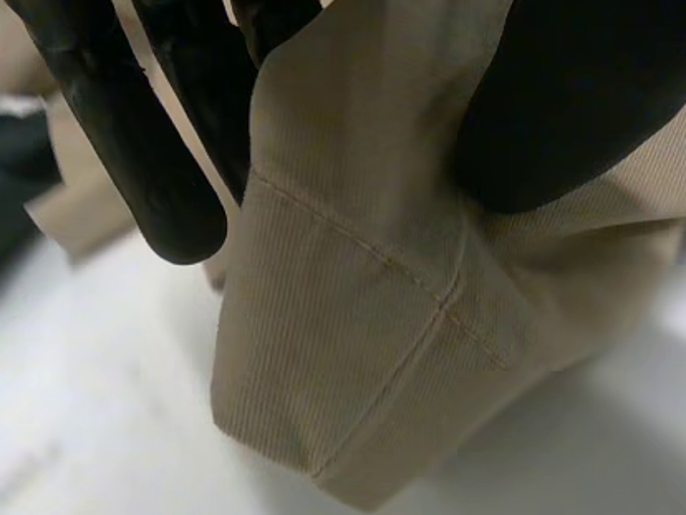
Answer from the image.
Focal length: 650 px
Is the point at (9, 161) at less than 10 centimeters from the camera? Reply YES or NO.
NO

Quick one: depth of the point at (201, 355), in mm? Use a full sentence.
The camera sees the point at (201, 355) at a depth of 201 millimeters.

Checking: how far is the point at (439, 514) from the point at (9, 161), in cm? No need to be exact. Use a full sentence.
The point at (9, 161) lies at a distance from the point at (439, 514) of about 27 centimeters.

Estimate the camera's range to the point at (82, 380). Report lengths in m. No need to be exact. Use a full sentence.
The z-distance from the camera to the point at (82, 380) is 0.22 meters.

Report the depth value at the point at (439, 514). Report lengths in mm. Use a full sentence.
The camera sees the point at (439, 514) at a depth of 128 millimeters.

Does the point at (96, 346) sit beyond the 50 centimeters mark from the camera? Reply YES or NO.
NO

